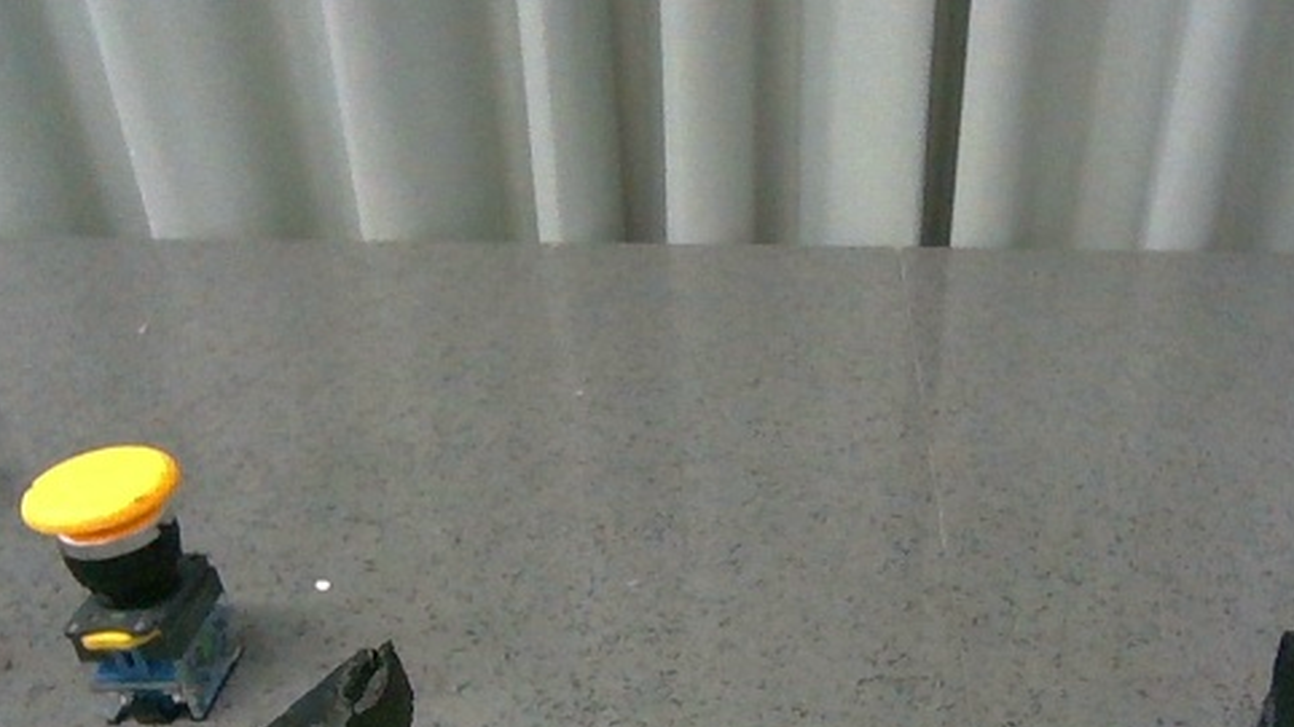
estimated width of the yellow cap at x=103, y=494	4 centimeters
